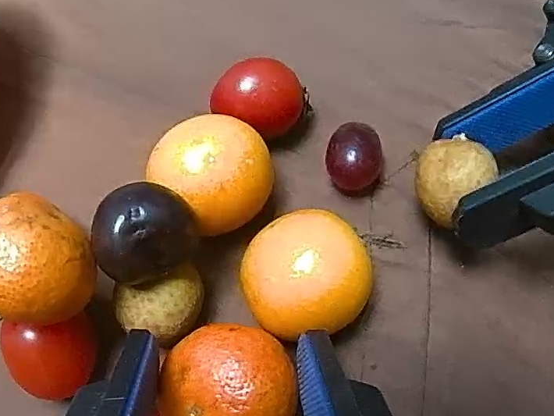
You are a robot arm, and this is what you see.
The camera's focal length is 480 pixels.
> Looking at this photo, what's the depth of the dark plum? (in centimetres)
11.8
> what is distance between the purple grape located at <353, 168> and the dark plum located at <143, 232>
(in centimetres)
7.0
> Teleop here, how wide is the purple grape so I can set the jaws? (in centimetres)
2.0
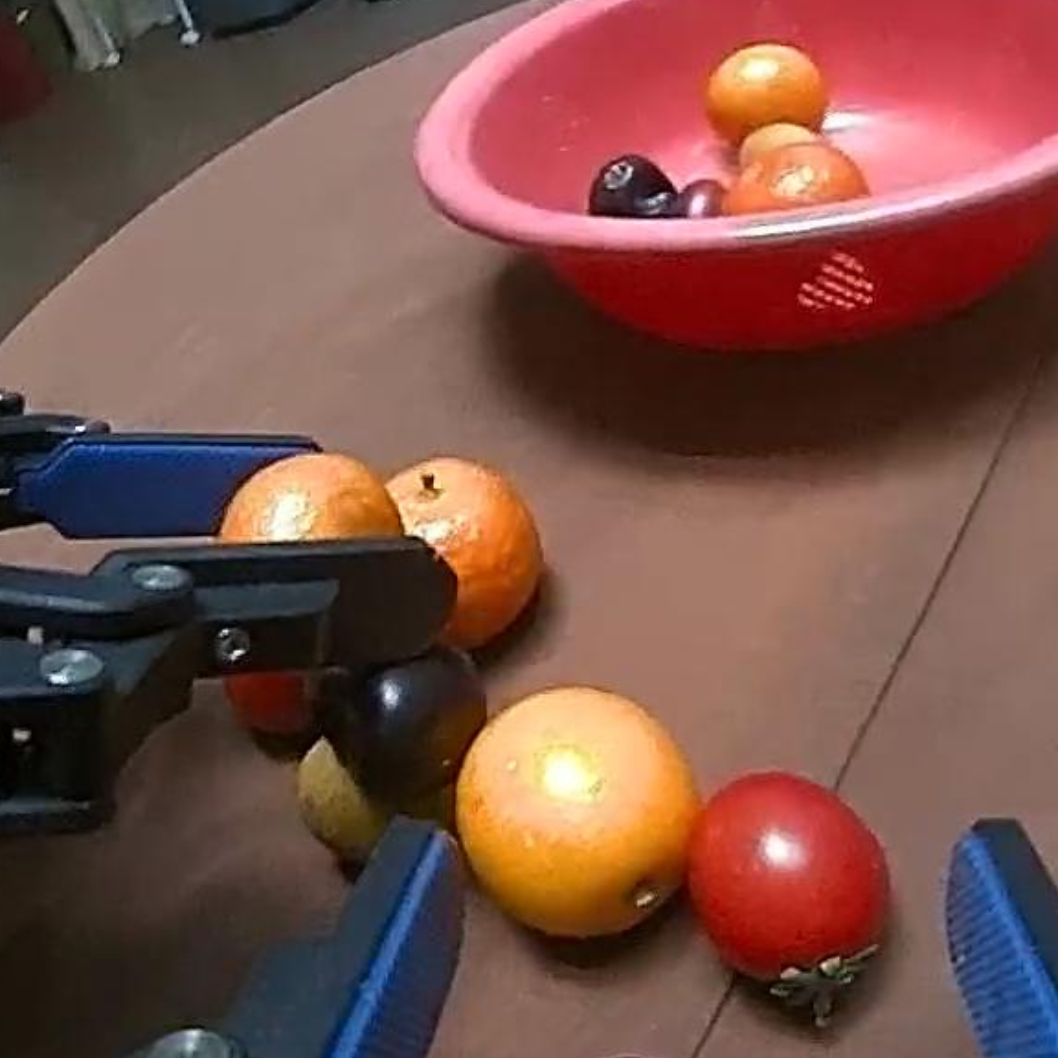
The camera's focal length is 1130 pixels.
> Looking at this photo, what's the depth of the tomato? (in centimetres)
15.1
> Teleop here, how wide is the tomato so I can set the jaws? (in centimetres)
3.2
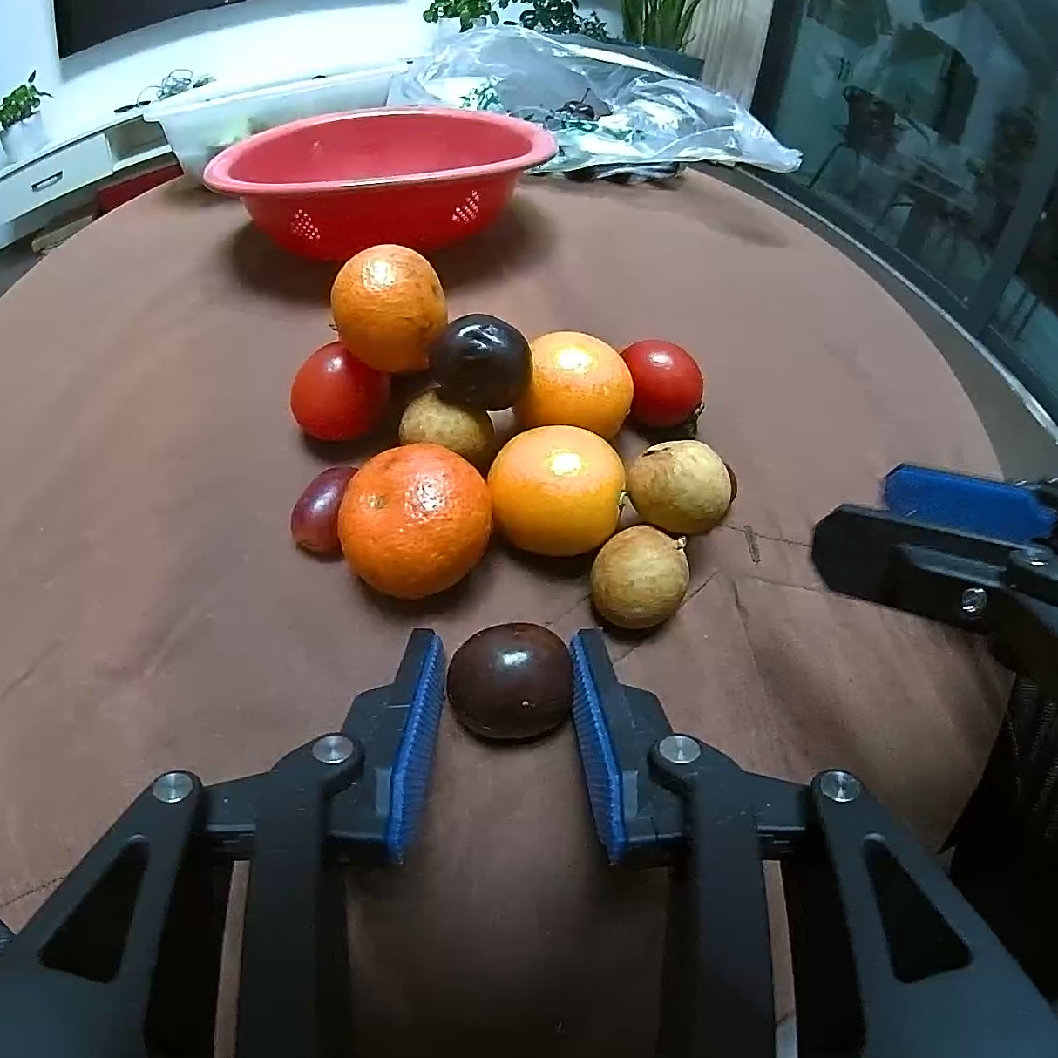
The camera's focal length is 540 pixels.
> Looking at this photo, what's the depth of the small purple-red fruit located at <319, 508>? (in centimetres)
14.0
